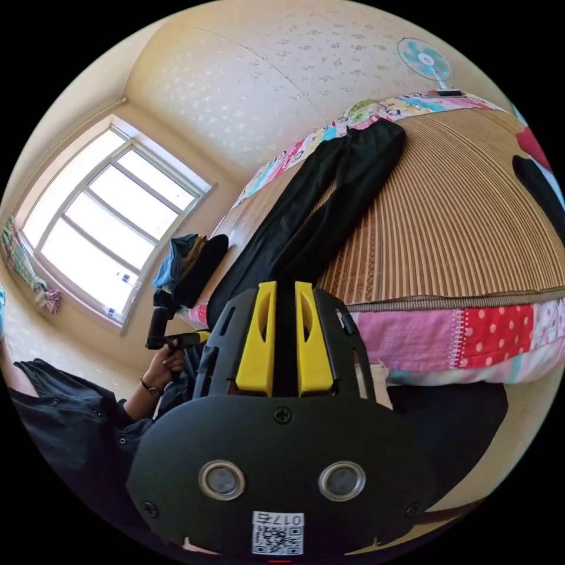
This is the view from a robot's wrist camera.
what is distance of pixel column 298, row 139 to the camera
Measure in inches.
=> 48.0 in
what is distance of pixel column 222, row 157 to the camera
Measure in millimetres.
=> 1562 mm
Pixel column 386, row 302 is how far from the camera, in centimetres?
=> 17.2 cm
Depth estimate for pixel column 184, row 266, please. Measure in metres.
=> 0.652 m
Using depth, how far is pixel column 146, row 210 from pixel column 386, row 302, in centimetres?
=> 224.3 cm
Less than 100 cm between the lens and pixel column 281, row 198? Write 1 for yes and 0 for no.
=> 1
